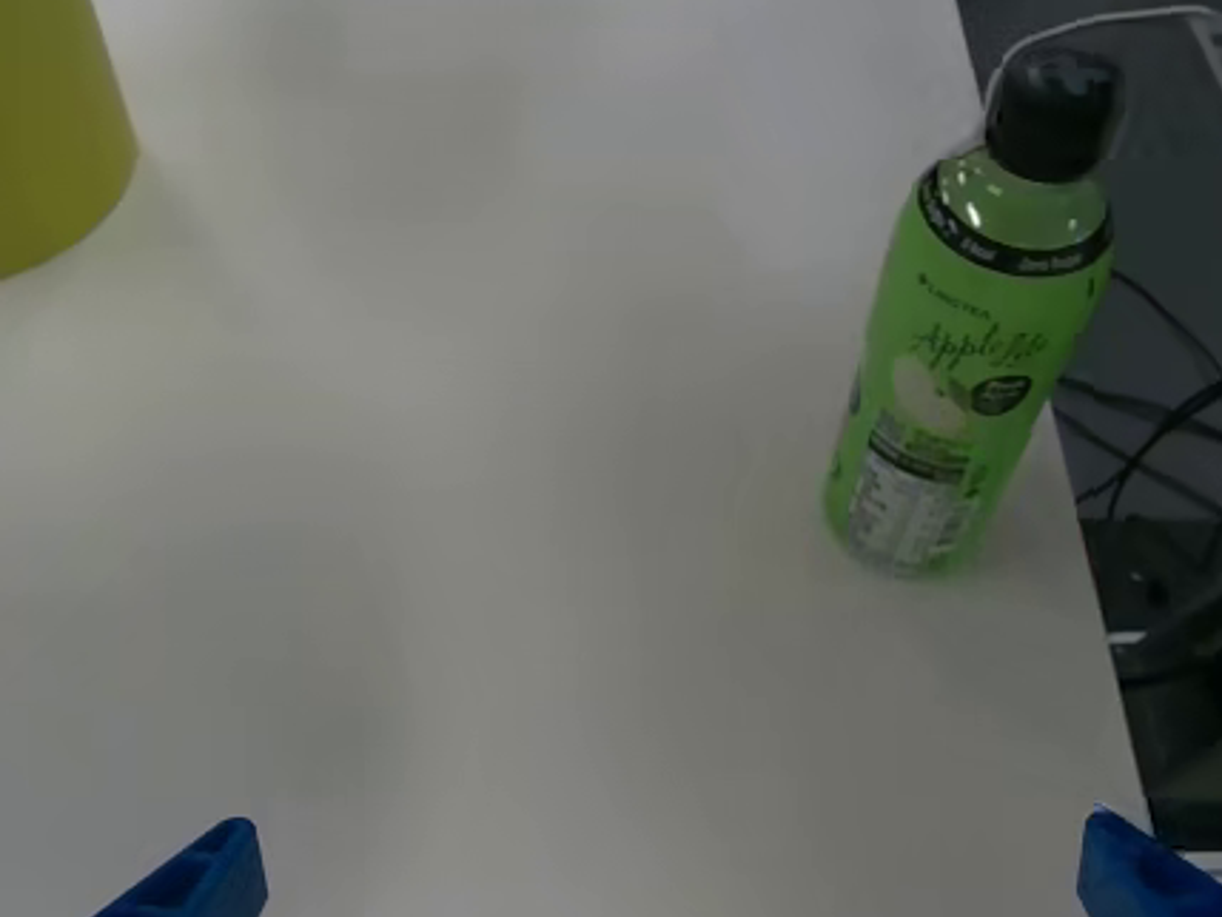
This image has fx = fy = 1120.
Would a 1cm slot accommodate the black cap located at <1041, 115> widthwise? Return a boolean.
false

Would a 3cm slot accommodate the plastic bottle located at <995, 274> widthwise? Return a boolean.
false

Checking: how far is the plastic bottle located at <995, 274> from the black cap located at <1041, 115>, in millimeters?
43

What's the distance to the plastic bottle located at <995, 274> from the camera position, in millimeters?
305

